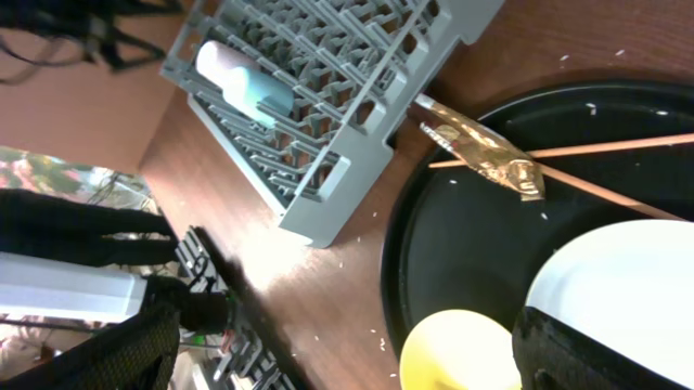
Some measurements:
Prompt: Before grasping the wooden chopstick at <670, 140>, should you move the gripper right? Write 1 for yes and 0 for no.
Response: 1

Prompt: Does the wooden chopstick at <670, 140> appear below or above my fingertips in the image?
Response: above

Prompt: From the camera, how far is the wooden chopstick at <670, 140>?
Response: 28.7 centimeters

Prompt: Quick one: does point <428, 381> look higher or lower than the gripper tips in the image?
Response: lower

